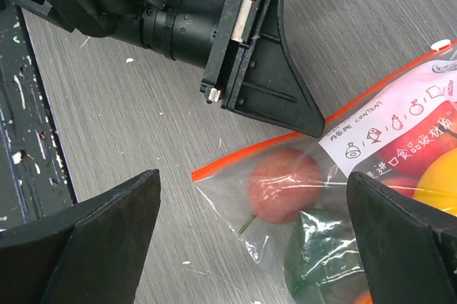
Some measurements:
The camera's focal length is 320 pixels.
Lining my fingers up with the bag at (427, 124) takes a sideways move of 0.116 m right.
Compared with the fingertips, the green fruit at (325, 280) sits off to the side by 0.051 m right.
Along the gripper's pointing direction, the bag at (427, 124) lies ahead of the fingertips by 0.063 m.
With respect to the fingers, the white label at (405, 103) is located on the right.
In the gripper's forward direction, the gap from the tips to the white label at (405, 103) measures 0.080 m.
